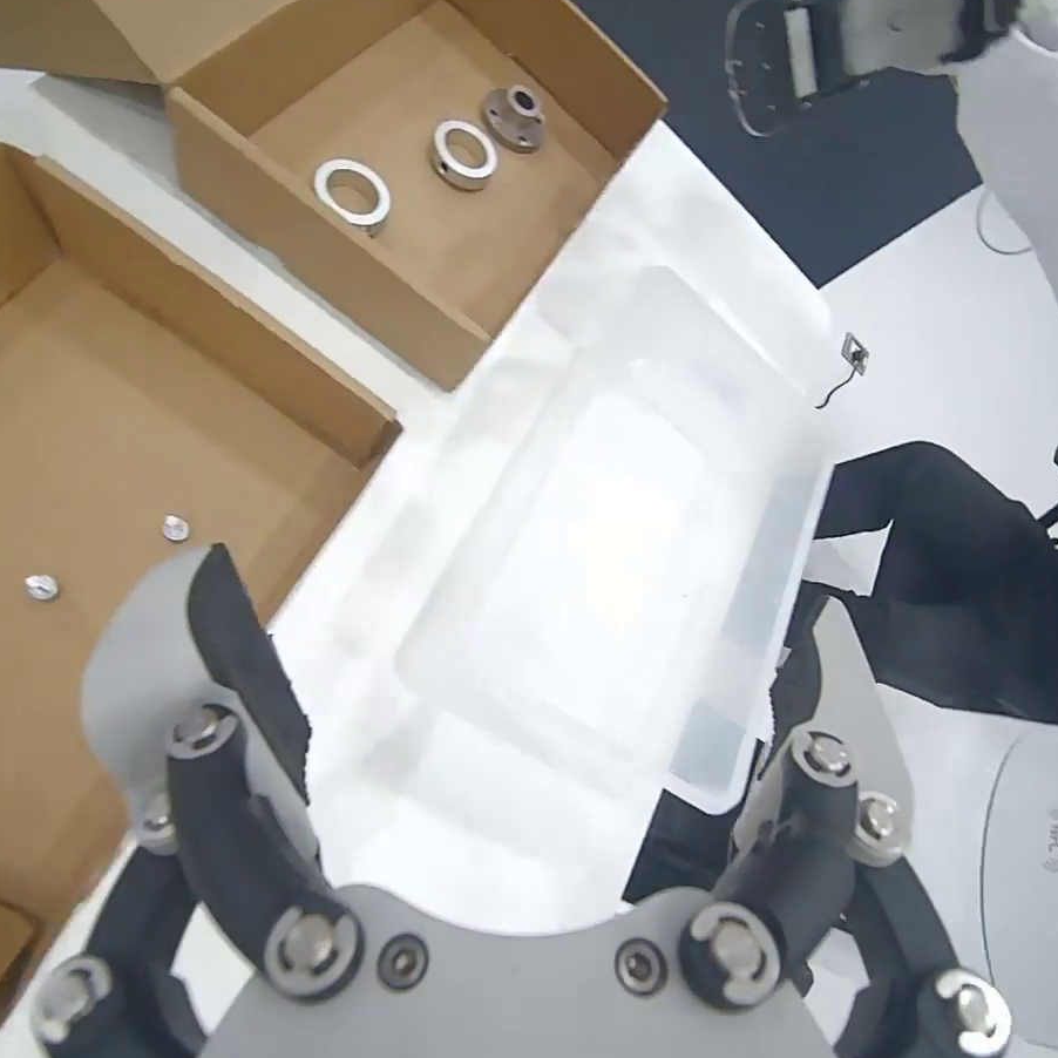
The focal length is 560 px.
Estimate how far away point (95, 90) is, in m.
0.319
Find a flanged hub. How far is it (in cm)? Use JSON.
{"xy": [513, 108], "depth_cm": 43.0}
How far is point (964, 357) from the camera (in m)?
2.297
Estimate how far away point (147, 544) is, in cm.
29.2
